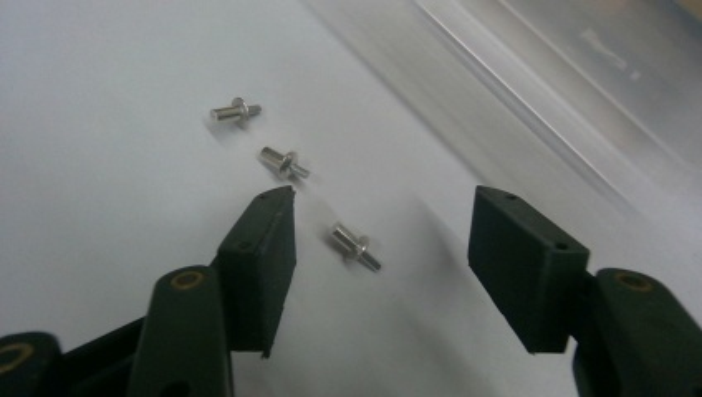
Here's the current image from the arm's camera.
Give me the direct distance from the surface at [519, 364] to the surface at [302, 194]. 3 inches.
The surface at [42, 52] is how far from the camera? 5 inches.
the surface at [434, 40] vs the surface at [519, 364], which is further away The surface at [434, 40].
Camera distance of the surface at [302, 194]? 5 inches.
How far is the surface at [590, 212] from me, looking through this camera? 5 inches.
